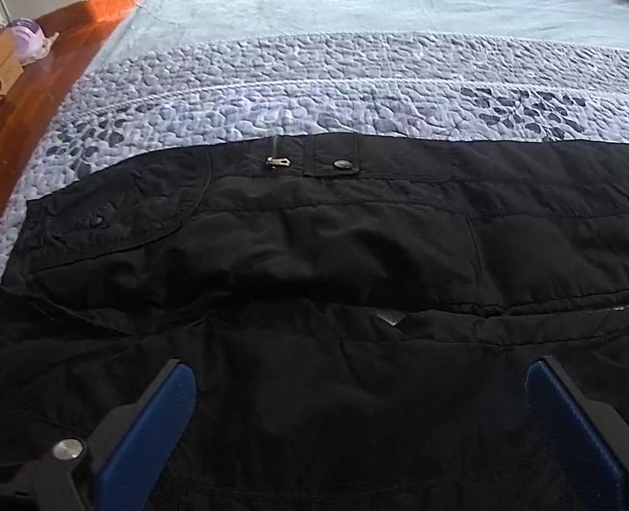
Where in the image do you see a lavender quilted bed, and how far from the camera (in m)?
(x=428, y=88), 0.490 meters

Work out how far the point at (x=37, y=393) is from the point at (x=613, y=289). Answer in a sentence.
The point at (x=37, y=393) and the point at (x=613, y=289) are 0.520 meters apart.

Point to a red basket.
I can't find the red basket in this picture.

